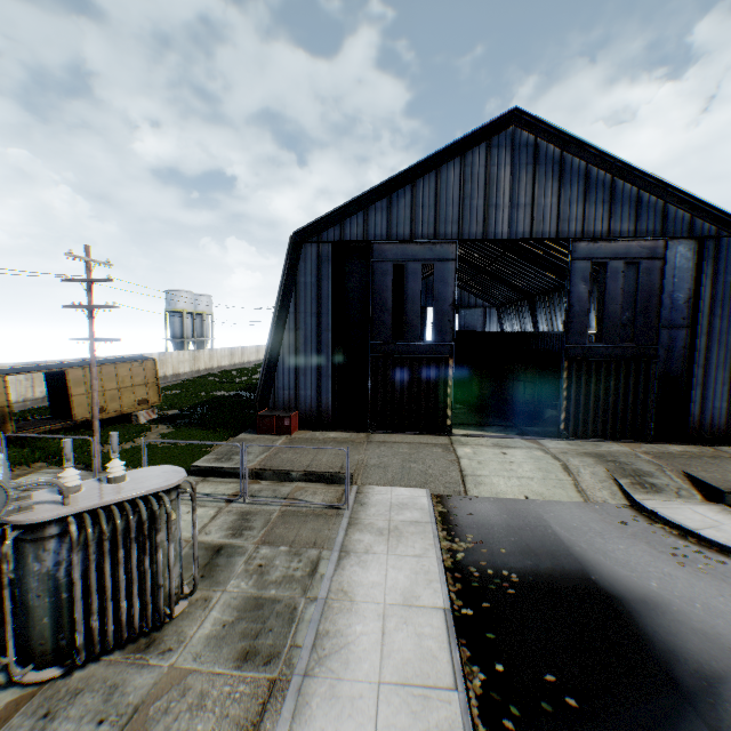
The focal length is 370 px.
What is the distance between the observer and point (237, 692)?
6.14 m

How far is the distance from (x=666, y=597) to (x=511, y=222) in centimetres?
1671

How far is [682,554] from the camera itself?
34.6 feet

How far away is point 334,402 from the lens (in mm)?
20688

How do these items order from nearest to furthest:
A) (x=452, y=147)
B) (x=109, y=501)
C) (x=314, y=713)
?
(x=314, y=713) → (x=109, y=501) → (x=452, y=147)

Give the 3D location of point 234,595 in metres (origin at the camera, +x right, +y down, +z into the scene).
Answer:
(-3.01, 5.29, 8.41)

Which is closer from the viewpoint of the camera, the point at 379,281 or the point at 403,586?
the point at 403,586

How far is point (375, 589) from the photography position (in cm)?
865

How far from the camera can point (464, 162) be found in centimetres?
1912

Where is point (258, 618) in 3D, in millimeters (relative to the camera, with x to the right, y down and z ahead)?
(-2262, 5359, 7742)

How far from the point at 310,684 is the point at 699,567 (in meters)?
10.7

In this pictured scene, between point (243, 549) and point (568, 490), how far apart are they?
1214 cm

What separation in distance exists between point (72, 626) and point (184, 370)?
45102mm

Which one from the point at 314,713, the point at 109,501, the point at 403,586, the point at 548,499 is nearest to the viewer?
the point at 314,713

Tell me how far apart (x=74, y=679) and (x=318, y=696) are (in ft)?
14.0

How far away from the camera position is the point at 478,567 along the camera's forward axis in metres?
9.87

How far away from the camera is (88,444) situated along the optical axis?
19125mm

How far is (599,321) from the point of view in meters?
19.1

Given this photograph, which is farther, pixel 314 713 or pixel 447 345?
pixel 447 345

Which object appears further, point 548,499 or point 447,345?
point 447,345

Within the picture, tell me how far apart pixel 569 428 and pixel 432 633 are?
15.6m

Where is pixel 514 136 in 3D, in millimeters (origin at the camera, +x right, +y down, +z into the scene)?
(7659, -11768, 18781)

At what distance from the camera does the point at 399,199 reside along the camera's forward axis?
1959cm
